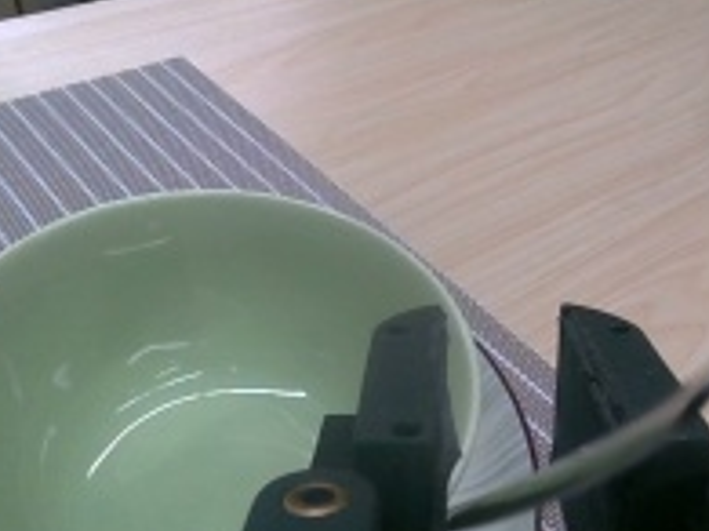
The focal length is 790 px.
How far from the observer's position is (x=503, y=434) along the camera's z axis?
0.220 metres

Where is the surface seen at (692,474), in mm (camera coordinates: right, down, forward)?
(32, 20, 71)

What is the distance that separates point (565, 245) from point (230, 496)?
0.182m

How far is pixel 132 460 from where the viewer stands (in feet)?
0.726

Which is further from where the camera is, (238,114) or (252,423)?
(238,114)

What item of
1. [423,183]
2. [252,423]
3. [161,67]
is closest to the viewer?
[252,423]

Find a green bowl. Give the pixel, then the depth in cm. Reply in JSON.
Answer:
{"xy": [161, 361], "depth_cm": 22.9}

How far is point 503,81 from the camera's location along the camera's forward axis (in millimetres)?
432

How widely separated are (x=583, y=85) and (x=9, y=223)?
0.979ft

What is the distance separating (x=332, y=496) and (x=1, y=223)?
0.285 m

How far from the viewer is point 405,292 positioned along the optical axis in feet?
0.673

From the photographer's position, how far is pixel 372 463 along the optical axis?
7.5cm

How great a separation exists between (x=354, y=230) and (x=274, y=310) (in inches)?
1.40

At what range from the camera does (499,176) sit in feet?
1.197

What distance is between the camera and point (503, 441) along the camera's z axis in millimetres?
219

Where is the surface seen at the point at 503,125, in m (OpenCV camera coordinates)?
(0.076, -0.070, 0.398)

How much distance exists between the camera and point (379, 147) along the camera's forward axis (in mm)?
375

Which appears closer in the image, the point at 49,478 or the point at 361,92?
the point at 49,478
